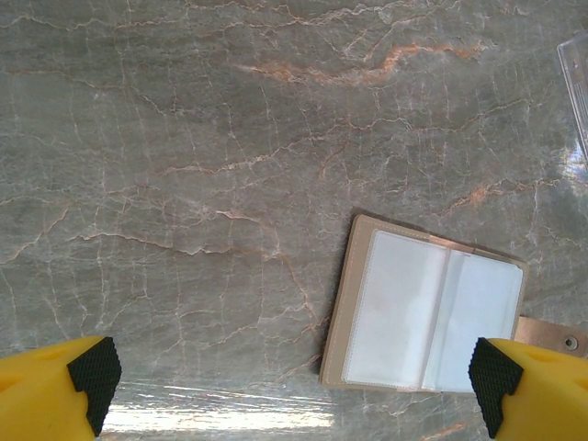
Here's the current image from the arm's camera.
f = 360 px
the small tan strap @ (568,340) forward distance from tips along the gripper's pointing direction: 147mm
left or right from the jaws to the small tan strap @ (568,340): right
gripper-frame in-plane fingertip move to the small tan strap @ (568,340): right by 216mm, down by 135mm
